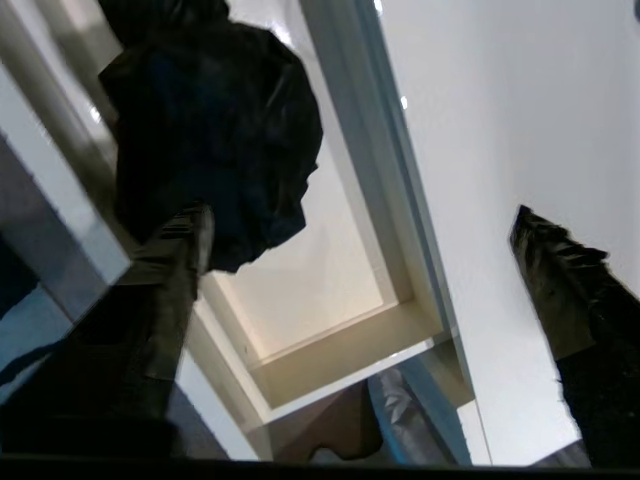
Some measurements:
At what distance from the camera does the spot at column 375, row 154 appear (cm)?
Looks like 38.9 centimetres.

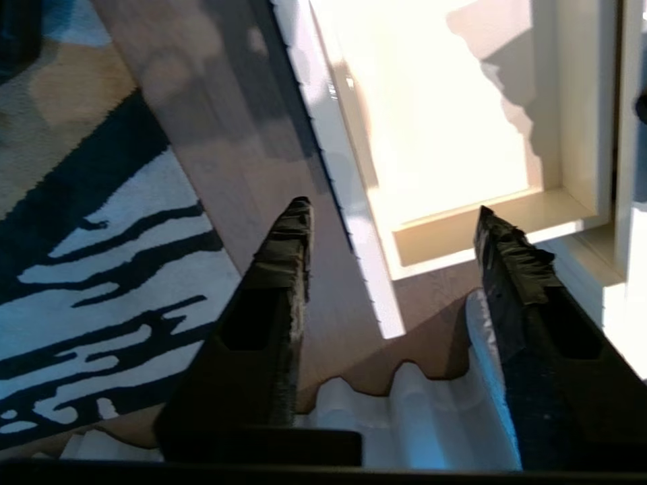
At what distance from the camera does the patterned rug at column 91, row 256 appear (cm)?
Looks like 78.3 centimetres.

